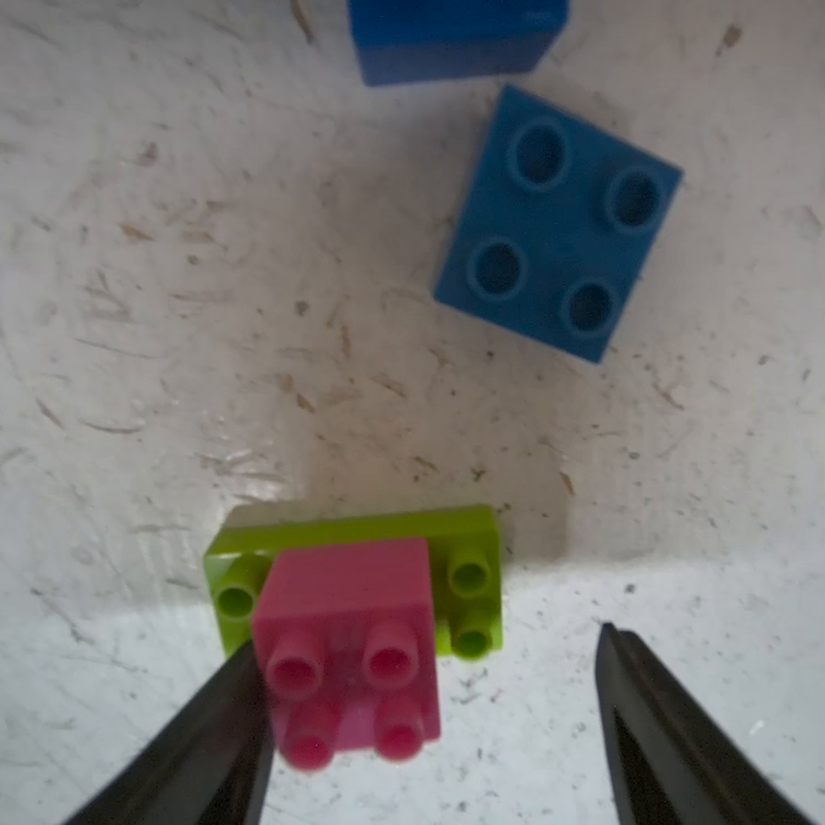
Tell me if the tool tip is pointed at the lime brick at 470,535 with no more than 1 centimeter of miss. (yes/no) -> no
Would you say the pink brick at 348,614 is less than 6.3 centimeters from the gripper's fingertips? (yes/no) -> yes
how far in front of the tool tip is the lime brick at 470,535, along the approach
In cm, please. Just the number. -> 1.4
